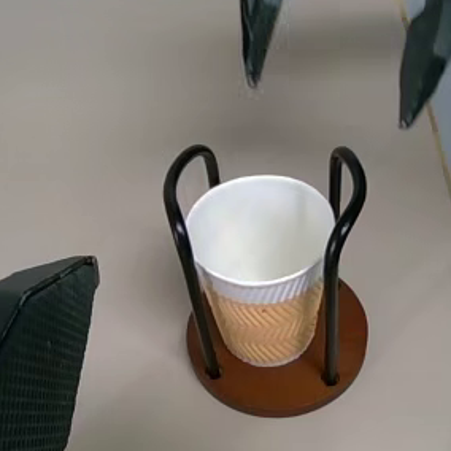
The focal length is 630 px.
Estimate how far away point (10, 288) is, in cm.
7.9
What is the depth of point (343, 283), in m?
0.378
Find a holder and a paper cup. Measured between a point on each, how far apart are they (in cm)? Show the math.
Holder: at (296, 386), depth ≈ 33.4 cm
Paper cup: at (261, 231), depth ≈ 33.1 cm
Gap across the image ≈ 8.5 cm
Depth gap = 33.4 − 33.1 = 0.3 cm
Distance = √(gap across the image² + depth gap²) = √(8.5² + 0.3²) = 8.5 cm
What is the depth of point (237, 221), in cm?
32.6
